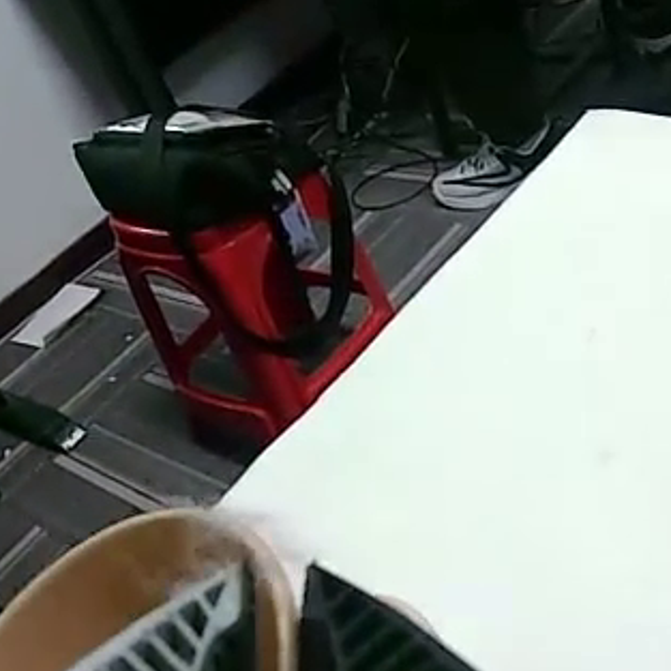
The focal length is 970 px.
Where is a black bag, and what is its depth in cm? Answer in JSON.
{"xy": [189, 170], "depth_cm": 131.6}
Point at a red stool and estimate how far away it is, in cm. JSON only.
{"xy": [260, 281], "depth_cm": 143.3}
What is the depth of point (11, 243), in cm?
217.5
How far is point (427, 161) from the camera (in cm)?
216.1
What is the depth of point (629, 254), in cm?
48.5
